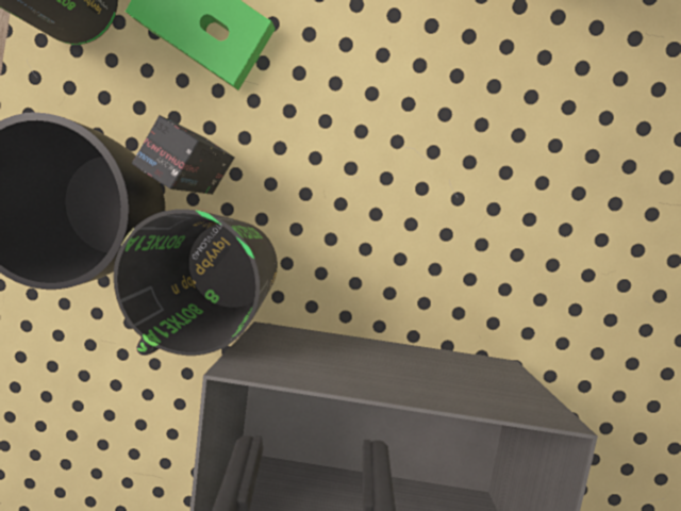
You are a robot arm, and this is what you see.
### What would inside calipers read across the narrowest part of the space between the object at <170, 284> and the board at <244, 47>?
103mm

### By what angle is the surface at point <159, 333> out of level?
86 deg

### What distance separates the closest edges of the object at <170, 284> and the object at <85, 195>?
11mm

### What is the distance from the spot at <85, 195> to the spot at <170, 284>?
117mm

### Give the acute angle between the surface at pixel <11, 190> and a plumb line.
8 deg

